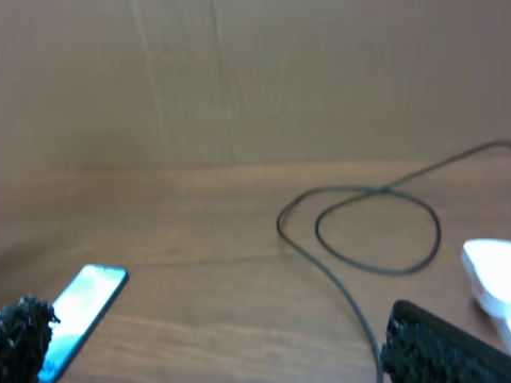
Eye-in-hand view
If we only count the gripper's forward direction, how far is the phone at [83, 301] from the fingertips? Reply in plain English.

To be level with the phone at [83, 301], the gripper must still advance 263mm.

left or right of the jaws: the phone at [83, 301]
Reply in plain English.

To center on the phone at [83, 301], the arm must translate left.

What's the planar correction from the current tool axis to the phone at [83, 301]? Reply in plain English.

To center the phone at [83, 301] on the tool axis, the gripper moves 175mm to the left and 236mm down.

